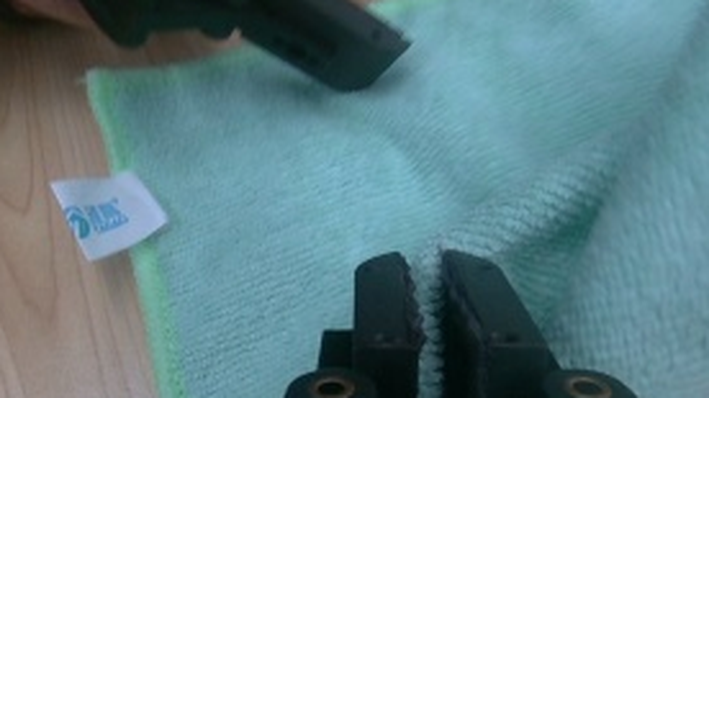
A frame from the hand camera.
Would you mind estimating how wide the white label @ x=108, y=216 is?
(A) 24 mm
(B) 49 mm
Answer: (A) 24 mm
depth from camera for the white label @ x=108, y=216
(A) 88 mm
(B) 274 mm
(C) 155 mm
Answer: (C) 155 mm
